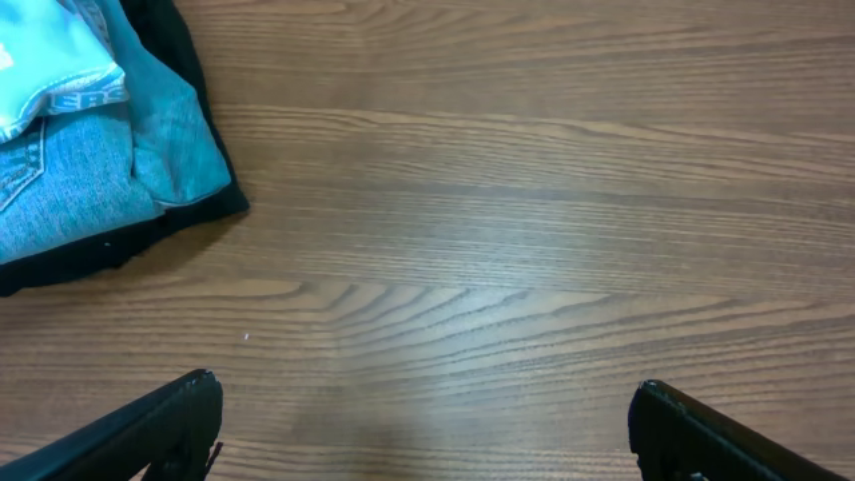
Q: I need the approach-axis distance from the fingertips to the jeans at pixel x=80, y=187.
A: 15.2 centimeters.
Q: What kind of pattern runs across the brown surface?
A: Wavy wood grain lines
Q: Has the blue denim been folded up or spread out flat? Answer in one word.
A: Folded
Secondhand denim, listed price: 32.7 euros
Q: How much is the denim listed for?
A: 32.7 euros
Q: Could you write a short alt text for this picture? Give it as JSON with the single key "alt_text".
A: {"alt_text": "Blue denim and black fabric at the upper left of a brown wooden surface, with two black gripper fingers at the bottom."}
Q: lateral offset of the jeans at pixel x=80, y=187 from the gripper fingers?
A: 18.9 centimeters left.
